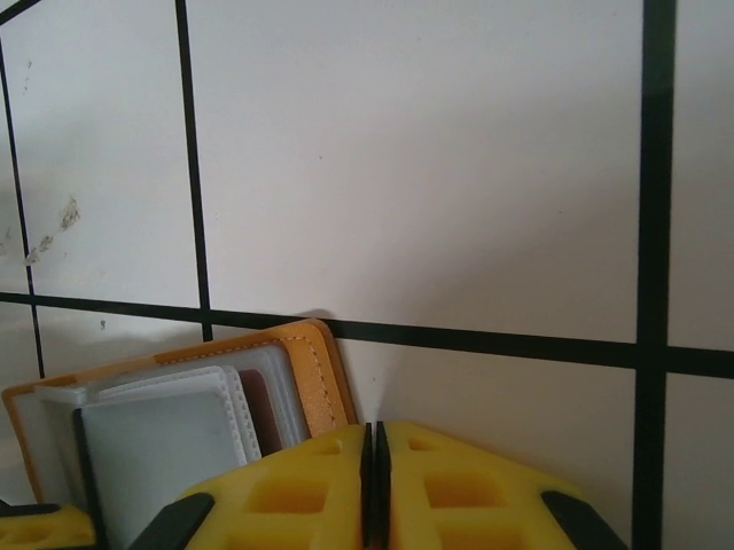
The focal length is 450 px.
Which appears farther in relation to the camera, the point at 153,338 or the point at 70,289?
the point at 70,289

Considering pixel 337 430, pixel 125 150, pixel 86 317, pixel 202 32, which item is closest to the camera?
pixel 337 430

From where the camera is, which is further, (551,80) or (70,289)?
(70,289)

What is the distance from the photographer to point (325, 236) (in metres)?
0.096

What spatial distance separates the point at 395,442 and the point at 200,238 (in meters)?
0.073

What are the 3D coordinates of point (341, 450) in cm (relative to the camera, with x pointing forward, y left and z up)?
(7.7, 0.4, -2.9)

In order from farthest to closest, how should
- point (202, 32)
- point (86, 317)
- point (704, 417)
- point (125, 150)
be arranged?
point (86, 317)
point (125, 150)
point (202, 32)
point (704, 417)

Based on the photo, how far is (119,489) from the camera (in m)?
0.116

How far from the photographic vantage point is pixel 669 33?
61 mm

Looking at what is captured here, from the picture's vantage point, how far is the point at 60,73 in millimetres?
142

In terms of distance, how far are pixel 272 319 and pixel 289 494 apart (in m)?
0.044

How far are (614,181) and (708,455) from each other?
4.2 centimetres

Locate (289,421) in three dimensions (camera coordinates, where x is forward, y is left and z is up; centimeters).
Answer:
(9.4, 1.6, -2.9)

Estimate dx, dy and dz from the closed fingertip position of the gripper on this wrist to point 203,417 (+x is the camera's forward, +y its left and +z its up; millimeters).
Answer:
(5, 38, 4)

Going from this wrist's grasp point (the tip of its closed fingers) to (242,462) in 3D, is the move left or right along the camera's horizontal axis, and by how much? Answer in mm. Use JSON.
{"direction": "left", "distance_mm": 28}

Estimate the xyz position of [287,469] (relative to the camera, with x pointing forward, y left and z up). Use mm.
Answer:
(71, 12, -30)

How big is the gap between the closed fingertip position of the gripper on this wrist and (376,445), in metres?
0.004

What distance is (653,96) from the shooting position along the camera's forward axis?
63 mm

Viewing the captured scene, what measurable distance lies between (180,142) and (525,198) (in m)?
0.088

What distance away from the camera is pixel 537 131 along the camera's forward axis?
72 millimetres

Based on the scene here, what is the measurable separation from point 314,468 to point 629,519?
0.166 feet

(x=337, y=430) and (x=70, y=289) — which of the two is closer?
(x=337, y=430)

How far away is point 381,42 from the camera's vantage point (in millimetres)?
84

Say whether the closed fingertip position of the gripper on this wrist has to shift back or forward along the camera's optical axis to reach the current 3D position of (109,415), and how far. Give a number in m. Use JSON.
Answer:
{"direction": "forward", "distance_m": 0.022}

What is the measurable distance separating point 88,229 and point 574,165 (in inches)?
5.61

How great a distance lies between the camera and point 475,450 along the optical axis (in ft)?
0.246

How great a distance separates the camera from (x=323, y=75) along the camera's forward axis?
9.1 centimetres
